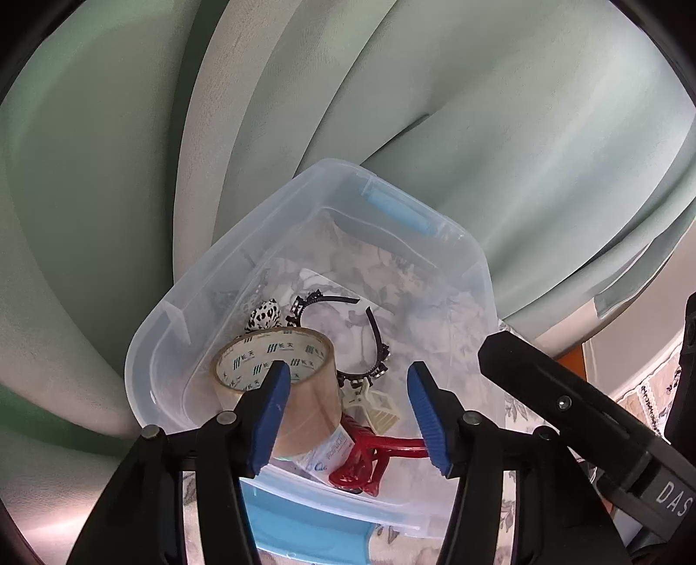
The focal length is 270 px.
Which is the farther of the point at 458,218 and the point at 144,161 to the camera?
the point at 458,218

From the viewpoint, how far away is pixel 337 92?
22.9 centimetres

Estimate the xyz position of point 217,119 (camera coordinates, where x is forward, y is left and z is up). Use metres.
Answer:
(0.128, 0.083, 0.115)

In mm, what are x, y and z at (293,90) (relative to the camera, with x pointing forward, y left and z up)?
(177, 46, 181)

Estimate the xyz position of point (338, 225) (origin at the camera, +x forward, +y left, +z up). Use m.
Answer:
(0.329, 0.010, 0.093)

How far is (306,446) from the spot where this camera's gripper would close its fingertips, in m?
0.069

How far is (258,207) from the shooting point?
172 millimetres

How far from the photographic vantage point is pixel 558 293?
387 mm

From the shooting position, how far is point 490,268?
428 mm

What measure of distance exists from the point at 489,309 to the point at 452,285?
81mm

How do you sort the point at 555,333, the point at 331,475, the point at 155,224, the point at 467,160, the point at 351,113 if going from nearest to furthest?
the point at 331,475, the point at 155,224, the point at 351,113, the point at 467,160, the point at 555,333

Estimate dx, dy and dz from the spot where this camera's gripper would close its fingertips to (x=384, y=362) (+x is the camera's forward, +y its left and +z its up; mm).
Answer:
(206, -50, -48)

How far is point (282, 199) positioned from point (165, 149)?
0.129m

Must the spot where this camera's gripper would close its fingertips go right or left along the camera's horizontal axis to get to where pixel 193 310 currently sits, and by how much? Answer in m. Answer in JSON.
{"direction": "left", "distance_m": 0.077}

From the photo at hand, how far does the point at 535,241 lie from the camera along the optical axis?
0.345 meters

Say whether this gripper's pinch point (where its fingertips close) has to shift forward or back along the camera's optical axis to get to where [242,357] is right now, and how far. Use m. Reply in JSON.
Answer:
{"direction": "forward", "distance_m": 0.045}

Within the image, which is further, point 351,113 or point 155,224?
point 351,113

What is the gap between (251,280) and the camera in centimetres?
19.4

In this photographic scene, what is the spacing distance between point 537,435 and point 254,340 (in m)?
0.177

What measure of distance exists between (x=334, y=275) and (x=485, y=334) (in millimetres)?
247

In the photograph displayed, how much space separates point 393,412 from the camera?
23.7 centimetres

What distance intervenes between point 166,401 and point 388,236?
29.4cm

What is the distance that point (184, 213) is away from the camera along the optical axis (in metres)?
0.172

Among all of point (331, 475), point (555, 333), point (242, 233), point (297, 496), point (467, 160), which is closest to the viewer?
point (297, 496)

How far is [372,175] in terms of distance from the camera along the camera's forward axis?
0.279 metres

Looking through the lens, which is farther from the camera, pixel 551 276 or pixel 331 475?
pixel 551 276

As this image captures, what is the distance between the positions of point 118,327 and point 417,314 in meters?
0.399
